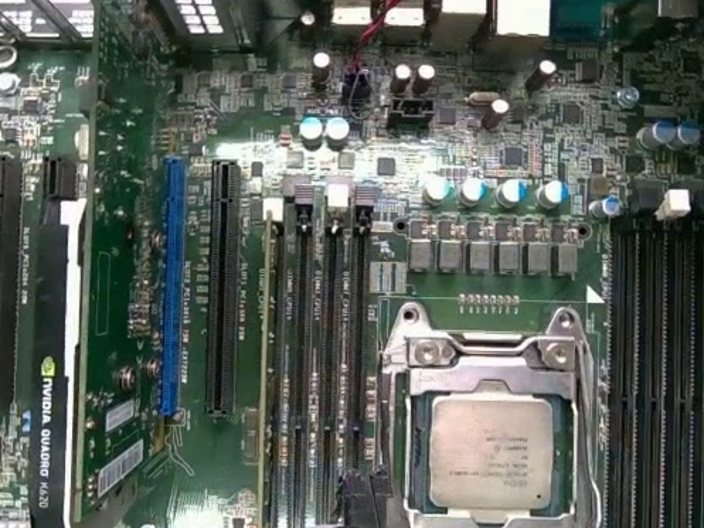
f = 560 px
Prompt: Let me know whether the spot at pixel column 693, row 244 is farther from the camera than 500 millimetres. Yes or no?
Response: no

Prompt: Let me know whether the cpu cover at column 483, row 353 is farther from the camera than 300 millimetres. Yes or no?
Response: no

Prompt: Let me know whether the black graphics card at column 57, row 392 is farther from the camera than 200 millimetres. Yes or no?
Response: no

